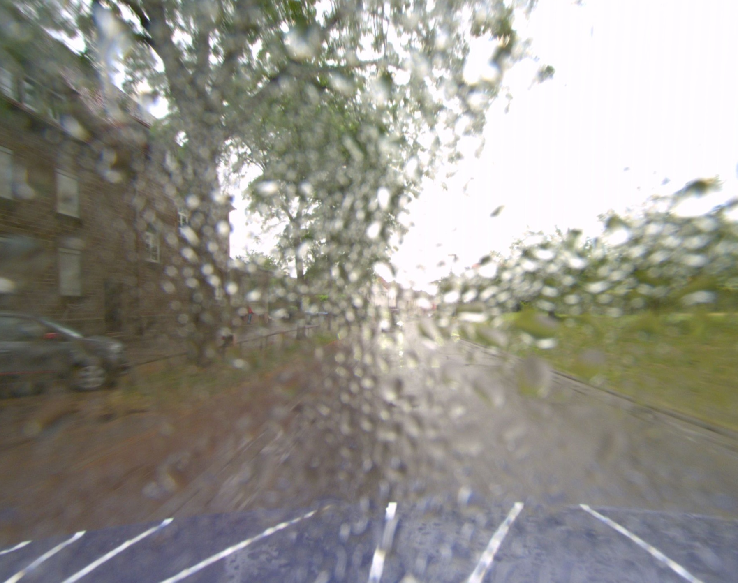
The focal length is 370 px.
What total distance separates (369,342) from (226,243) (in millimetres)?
16349

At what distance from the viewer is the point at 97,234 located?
1781 centimetres

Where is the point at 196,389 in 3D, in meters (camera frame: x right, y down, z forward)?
(-3.30, 1.92, 7.37)

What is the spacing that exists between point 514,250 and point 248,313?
2405 centimetres

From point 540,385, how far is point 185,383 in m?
7.56

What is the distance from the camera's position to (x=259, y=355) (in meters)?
13.3

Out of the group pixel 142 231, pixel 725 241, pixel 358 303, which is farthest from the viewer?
pixel 358 303

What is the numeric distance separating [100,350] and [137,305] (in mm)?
14170

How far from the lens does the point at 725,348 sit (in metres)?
7.84

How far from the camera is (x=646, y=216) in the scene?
40.1ft

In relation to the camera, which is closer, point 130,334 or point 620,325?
point 620,325

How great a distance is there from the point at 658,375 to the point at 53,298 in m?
20.1

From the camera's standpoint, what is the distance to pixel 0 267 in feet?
44.6

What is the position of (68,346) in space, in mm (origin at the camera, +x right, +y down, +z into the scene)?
(-5504, 1046, 7256)

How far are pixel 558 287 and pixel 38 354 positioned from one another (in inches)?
759

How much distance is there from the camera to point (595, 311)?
25.0 metres

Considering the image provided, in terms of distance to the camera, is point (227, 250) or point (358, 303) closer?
point (227, 250)

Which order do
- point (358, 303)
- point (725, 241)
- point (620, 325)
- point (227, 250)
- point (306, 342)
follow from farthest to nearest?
point (358, 303) → point (227, 250) → point (306, 342) → point (620, 325) → point (725, 241)

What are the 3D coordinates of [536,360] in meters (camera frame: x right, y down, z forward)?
(5.60, 2.30, 11.94)

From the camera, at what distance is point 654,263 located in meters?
11.2

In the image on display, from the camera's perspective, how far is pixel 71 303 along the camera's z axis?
640 inches

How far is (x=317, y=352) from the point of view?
50.5 ft

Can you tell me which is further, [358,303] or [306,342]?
[358,303]
